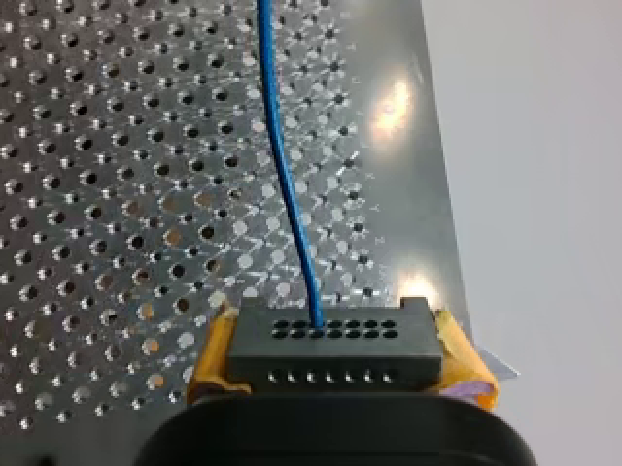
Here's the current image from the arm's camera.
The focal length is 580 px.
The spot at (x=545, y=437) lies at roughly 38 cm from the camera.
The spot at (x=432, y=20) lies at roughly 38 cm from the camera.
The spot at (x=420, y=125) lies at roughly 37 cm from the camera.
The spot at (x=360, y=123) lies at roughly 36 cm from the camera.
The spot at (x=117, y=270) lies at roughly 34 cm from the camera.
